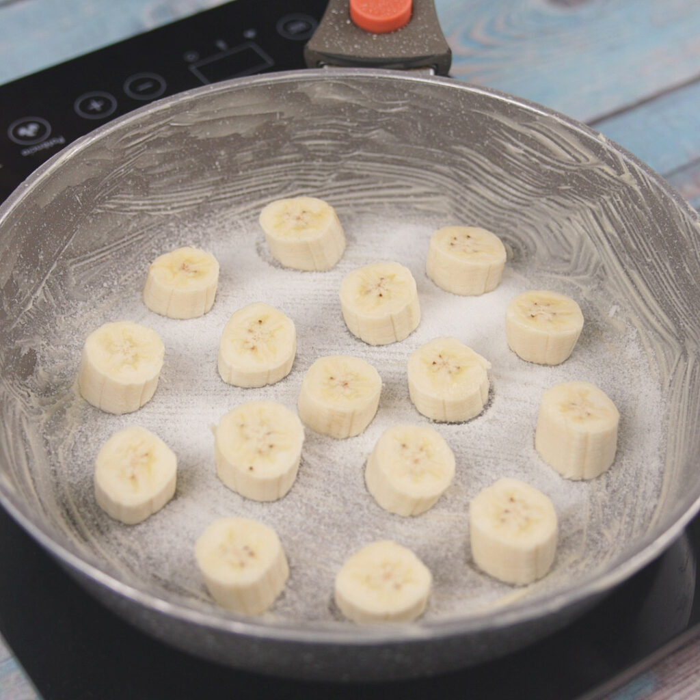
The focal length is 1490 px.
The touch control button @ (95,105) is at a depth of 0.576 m.
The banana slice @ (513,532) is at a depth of 0.472 m.
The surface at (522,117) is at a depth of 0.543 m.
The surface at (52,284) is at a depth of 0.537 m.
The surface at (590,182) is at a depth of 0.546 m.
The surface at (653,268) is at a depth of 0.534 m.
